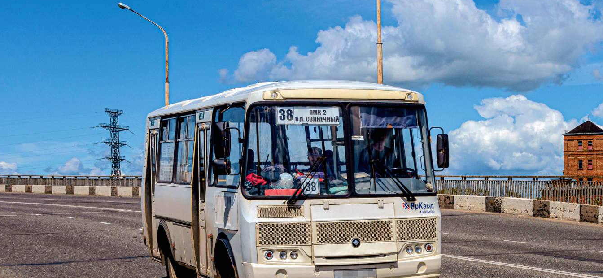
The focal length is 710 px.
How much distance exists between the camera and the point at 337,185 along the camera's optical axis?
280 inches

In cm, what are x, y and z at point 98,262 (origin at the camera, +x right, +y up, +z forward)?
(-354, -216, 1242)

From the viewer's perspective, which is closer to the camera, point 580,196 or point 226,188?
point 226,188

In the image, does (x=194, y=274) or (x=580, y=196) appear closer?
(x=194, y=274)

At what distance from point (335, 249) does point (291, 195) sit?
69 centimetres

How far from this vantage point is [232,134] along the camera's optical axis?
7.66 meters

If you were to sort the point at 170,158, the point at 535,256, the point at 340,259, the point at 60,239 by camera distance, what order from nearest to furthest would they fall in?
the point at 340,259 → the point at 170,158 → the point at 535,256 → the point at 60,239

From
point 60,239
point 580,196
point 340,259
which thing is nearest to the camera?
point 340,259

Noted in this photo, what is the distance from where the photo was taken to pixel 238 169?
7.29 meters

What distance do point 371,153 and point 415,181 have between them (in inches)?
23.4

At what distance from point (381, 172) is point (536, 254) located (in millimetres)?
6870

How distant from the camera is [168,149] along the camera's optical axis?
9.53m

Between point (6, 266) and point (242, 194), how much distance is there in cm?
698

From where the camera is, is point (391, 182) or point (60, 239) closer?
point (391, 182)

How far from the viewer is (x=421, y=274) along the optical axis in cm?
727

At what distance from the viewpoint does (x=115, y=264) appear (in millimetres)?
12075

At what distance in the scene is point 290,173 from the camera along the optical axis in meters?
7.15

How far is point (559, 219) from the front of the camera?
21767 millimetres

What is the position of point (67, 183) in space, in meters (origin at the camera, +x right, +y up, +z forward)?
(-15.99, -3.06, 48.77)

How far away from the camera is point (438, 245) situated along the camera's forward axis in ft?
24.4

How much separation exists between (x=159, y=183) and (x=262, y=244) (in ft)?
10.9

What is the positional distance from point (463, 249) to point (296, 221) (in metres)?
7.72

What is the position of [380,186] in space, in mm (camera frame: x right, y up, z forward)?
(807, -490, 7252)
